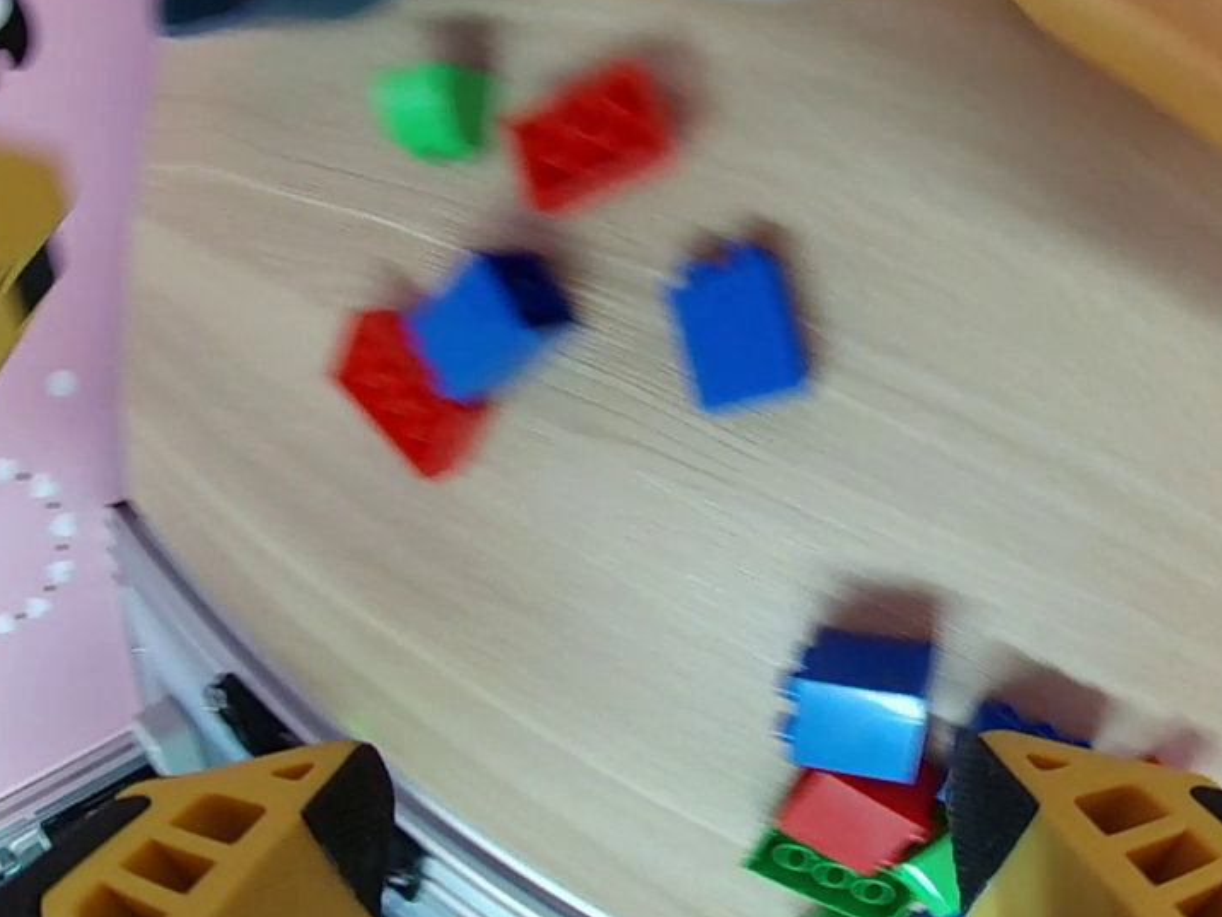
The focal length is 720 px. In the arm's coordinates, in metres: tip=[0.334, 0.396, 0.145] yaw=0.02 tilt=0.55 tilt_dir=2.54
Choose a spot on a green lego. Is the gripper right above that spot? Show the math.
Green lego: pixel (430, 108)
Going straight down, the gripper lands at: (864, 531)
Offset right in the picture ≈ -0.130 m
Offset up in the picture ≈ 0.133 m
Picture right, in the arm's axes = (cos(yaw), sin(yaw)) = (cos(0.02), sin(0.02)) = (1.000, 0.020)
Picture up, in the arm's axes = (-sin(yaw), cos(yaw)) = (-0.020, 1.000)
Move = offset right × picture right + offset up × picture up = -0.130 × (1.000, 0.020) + 0.133 × (-0.020, 1.000) = (-0.133, 0.130) m
Target = tip + move = (0.334, 0.396) + (-0.133, 0.130) = (0.201, 0.526) m
Distance to move = √((-0.133)² + 0.130²) = 0.186 m
Lined up (within 0.02 m)? 0.186 ≥ 0.02, so no
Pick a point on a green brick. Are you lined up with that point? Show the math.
Green brick: pixel (927, 873)
Going straight down, the gripper lands at: (864, 531)
Offset right in the picture ≈ 0.040 m
Offset up in the picture ≈ -0.105 m
Picture right, in the arm's axes = (cos(yaw), sin(yaw)) = (cos(0.02), sin(0.02)) = (1.000, 0.020)
Picture up, in the arm's axes = (-sin(yaw), cos(yaw)) = (-0.020, 1.000)
Move = offset right × picture right + offset up × picture up = 0.040 × (1.000, 0.020) + (-0.105) × (-0.020, 1.000) = (0.042, -0.104) m
Target = tip + move = (0.334, 0.396) + (0.042, -0.104) = (0.376, 0.292) m
Distance to move = √(0.042² + (-0.104)²) = 0.112 m
Lined up (within 0.02 m)? 0.112 ≥ 0.02, so no
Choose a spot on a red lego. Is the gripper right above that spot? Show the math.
Red lego: pixel (378, 371)
Going straight down, the gripper lands at: (864, 531)
Offset right in the picture ≈ -0.167 m
Offset up in the picture ≈ 0.044 m
Picture right, in the arm's axes = (cos(yaw), sin(yaw)) = (cos(0.02), sin(0.02)) = (1.000, 0.020)
Picture up, in the arm's axes = (-sin(yaw), cos(yaw)) = (-0.020, 1.000)
Move = offset right × picture right + offset up × picture up = -0.167 × (1.000, 0.020) + 0.044 × (-0.020, 1.000) = (-0.168, 0.041) m
Target = tip + move = (0.334, 0.396) + (-0.168, 0.041) = (0.166, 0.437) m
Distance to move = √((-0.168)² + 0.041²) = 0.173 m
Lined up (within 0.02 m)? 0.173 ≥ 0.02, so no
